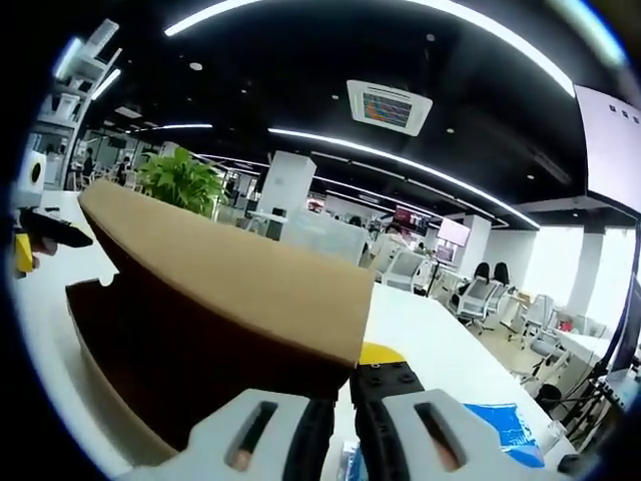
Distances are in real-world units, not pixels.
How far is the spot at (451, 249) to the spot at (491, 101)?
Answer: 2.485 meters
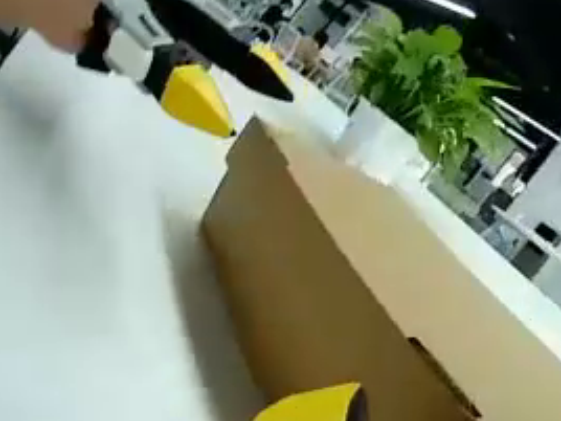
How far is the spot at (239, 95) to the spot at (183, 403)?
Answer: 0.702 meters
